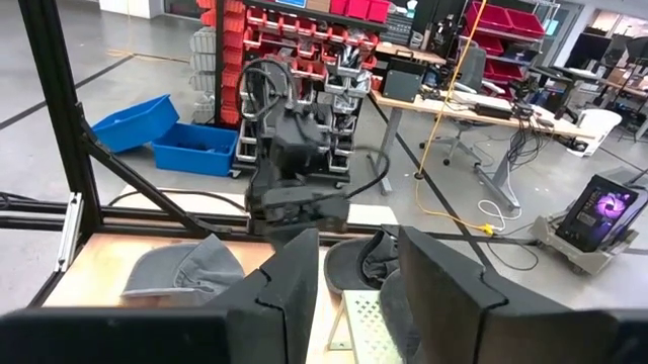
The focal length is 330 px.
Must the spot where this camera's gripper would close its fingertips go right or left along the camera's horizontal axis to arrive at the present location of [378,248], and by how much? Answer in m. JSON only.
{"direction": "right", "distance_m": 0.114}

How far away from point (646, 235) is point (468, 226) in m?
1.756

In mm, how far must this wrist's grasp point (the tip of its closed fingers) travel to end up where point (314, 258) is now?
26

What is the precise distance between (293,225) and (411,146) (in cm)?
358.2

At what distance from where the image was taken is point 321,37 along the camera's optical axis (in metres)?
2.122

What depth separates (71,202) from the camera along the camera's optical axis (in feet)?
2.128

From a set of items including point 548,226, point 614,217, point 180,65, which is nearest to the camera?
point 614,217

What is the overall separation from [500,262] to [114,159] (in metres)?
2.389

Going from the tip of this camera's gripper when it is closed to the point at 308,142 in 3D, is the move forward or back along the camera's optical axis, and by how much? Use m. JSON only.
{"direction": "forward", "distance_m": 0.314}

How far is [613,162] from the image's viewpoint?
177.57 inches

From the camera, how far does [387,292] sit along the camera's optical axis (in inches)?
19.83

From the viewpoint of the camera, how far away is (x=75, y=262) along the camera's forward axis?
2.120 ft

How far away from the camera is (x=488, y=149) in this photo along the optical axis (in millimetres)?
4007

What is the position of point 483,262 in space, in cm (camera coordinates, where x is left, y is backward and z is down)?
(-108.9, -223.3, 53.8)

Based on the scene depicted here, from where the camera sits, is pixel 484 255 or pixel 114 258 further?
pixel 484 255

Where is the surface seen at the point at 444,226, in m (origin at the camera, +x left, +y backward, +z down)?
(-0.925, -2.517, 0.330)

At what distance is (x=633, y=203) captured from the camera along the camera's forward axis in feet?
6.531

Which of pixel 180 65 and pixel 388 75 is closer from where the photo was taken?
pixel 388 75

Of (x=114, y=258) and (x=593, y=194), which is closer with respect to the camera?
(x=114, y=258)

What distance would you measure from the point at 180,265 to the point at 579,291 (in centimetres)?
253.0

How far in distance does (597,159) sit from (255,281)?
19.262 feet

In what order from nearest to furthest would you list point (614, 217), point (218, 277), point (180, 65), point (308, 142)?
point (308, 142)
point (218, 277)
point (614, 217)
point (180, 65)

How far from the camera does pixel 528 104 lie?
2660 millimetres

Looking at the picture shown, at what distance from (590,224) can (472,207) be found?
32.76 inches

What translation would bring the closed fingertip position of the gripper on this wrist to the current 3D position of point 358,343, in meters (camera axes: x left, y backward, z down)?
(-0.035, -0.332, 0.198)

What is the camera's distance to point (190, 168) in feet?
7.850

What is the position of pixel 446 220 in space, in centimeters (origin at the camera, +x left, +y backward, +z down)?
(-96.0, -258.9, 29.1)
